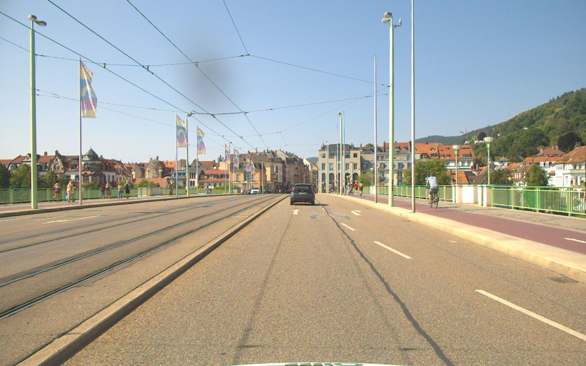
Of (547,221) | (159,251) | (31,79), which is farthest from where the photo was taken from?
(31,79)

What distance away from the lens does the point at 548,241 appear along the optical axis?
1127cm

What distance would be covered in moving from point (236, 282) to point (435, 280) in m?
3.14

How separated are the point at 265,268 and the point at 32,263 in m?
4.15

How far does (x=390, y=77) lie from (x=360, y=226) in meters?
13.7

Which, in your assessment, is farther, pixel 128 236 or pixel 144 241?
pixel 128 236

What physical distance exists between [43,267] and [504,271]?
8057mm

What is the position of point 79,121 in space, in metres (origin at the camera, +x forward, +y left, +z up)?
(34.70, 15.35, 3.91)

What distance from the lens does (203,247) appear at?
11.0 meters

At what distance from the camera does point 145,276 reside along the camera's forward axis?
25.2 ft

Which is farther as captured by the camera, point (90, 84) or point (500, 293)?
point (90, 84)

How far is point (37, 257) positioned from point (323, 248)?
6.01 meters

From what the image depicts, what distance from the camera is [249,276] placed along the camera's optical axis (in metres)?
8.10

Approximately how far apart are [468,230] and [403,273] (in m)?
6.18

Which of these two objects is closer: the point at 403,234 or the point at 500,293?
the point at 500,293

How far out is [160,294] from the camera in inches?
266

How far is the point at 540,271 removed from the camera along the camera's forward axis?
8.68 metres

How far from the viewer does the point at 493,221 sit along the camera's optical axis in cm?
1650

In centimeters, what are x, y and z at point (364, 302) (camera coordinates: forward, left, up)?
(639, -86, -152)

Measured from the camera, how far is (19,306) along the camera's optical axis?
18.9ft

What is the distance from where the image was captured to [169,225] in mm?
17014

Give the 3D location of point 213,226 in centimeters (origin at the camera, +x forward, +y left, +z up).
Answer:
(1630, 279, -147)

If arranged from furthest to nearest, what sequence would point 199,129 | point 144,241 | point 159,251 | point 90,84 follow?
point 199,129, point 90,84, point 144,241, point 159,251
